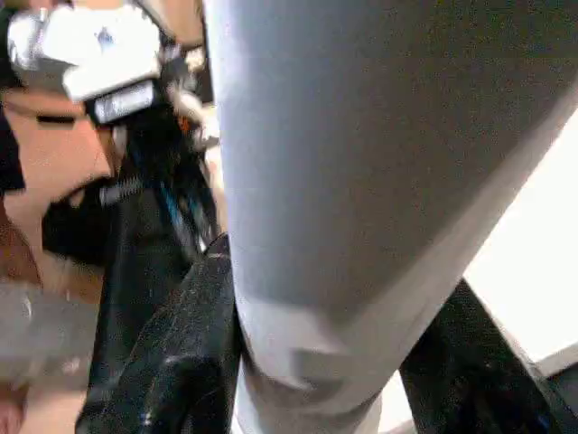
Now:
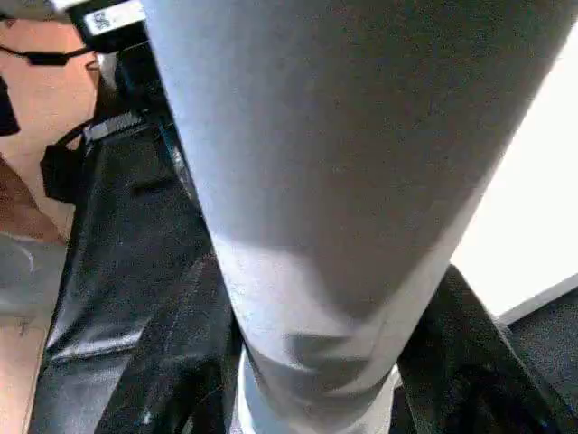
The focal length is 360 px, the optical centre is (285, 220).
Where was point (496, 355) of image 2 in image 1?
on the gripper
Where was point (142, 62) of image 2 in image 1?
[154, 134]
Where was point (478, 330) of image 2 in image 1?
on the gripper
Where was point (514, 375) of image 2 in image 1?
on the gripper
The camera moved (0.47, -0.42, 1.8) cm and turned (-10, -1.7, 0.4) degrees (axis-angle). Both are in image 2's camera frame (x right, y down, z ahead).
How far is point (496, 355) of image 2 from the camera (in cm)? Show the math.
Match in image 1: it moves with the camera, so can't triangulate
Depth by eye ~ 6.2 cm
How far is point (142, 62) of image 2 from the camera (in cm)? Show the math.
Match in image 1: (154, 134)
Lens distortion: small
Corrected for the turn = (154, 134) rotated by (10, 1.7, -0.4) degrees = (158, 66)
Parallax in x = 158 - 142 = 16 px
Pixels from centre = 158 - 285 = -127 px
Depth = (focal length * move right - pixels from centre * move ahead) / parallax = (360 * 0.47 - (-127) * 1.8) / 16 = (169.2 - (-228.6)) / 16 = 397.8 / 16 = 24.9 cm
